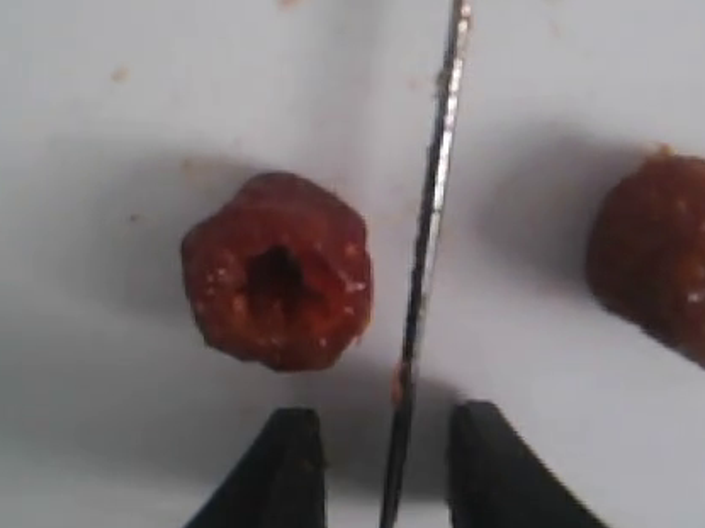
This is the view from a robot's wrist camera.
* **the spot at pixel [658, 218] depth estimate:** 10 centimetres
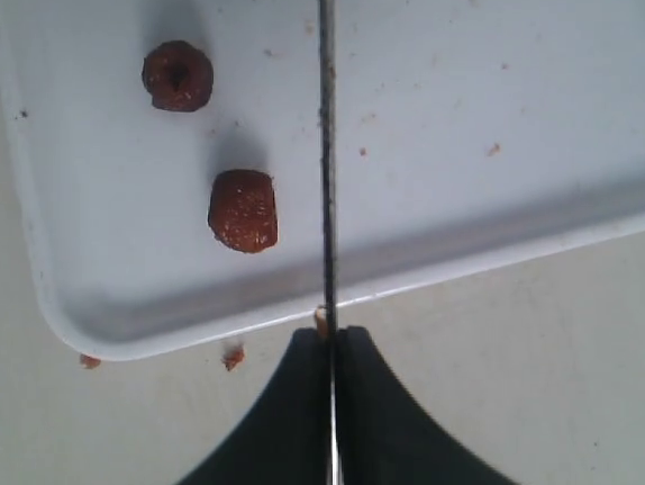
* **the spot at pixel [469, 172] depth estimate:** 21 centimetres
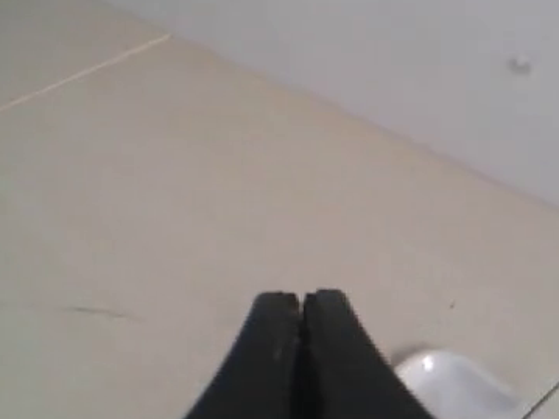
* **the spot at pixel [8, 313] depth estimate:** 63 centimetres
